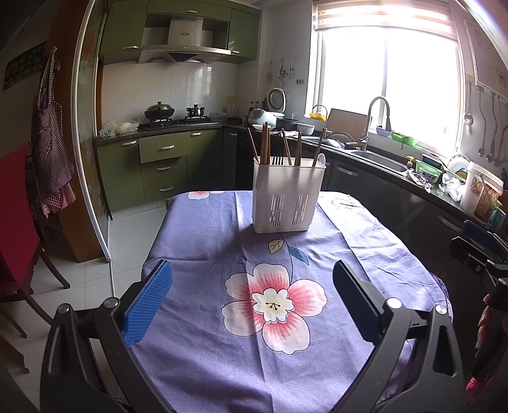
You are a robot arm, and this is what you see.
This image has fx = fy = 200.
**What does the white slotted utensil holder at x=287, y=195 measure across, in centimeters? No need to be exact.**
14

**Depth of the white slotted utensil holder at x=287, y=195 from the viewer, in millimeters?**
390

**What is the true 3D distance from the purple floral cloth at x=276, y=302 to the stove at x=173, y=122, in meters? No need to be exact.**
1.97

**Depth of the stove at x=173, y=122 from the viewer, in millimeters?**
1739

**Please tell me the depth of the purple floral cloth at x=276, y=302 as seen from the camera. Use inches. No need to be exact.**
11

